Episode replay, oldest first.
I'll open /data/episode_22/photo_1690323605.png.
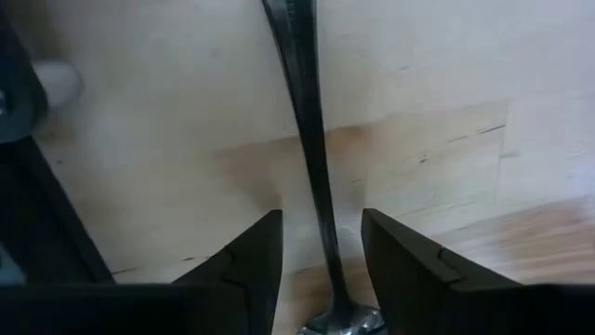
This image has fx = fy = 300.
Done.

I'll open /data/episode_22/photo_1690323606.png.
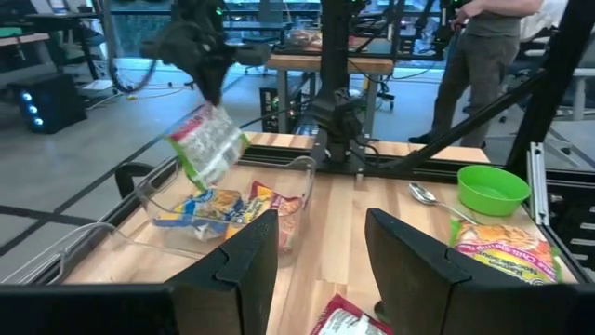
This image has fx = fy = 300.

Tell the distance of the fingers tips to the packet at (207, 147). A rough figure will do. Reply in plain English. Roughly 15 inches.
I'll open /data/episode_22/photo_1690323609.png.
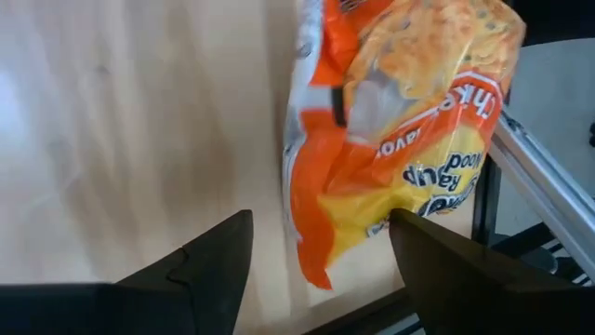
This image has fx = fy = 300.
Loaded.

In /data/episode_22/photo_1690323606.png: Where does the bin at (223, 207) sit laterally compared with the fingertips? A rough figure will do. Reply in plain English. Maybe 5 inches left.
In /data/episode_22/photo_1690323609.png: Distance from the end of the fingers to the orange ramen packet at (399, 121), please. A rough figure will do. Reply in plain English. I'd put it at 2 inches.
